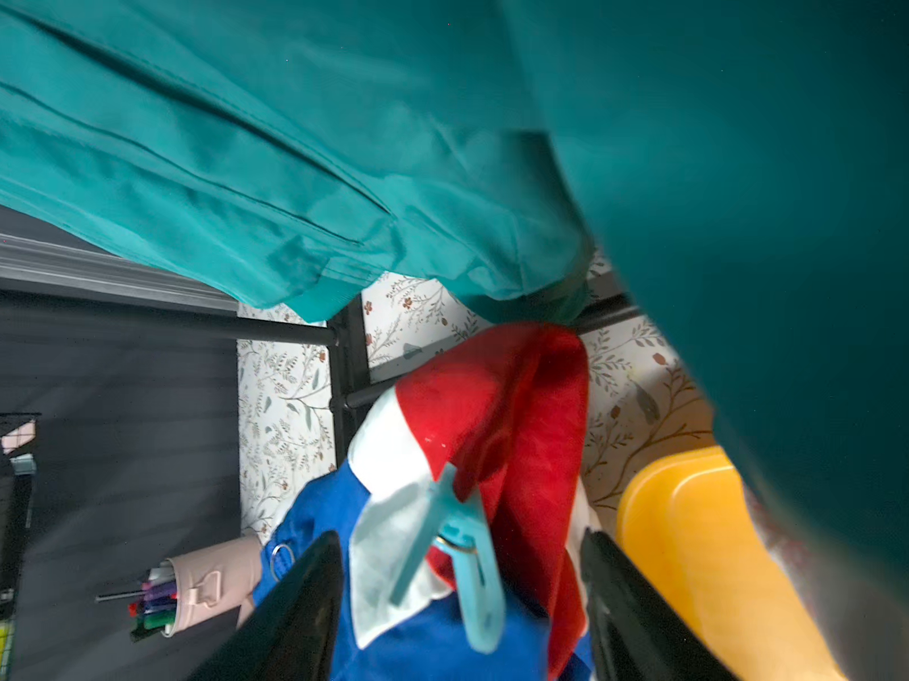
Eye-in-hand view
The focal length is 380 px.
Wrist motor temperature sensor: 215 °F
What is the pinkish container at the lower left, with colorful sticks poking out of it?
A holder with pens or markers
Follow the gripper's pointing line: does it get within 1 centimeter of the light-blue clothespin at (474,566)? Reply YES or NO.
NO
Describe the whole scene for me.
A gripper's two dark fingers point toward a red, white and blue cloth with a light-blue clothespin in front of it. Teal fabric fills much of the top and right, and dark bars run behind the cloth. Around them are a wall with a leafy floral pattern, a yellow container, a dark ridged surface and a holder with colorful pens.
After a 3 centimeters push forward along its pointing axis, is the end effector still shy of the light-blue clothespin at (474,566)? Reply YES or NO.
NO
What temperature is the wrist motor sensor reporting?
215 °F
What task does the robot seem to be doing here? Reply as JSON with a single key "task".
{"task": "handling clothes and a clothespin at a drying rack"}
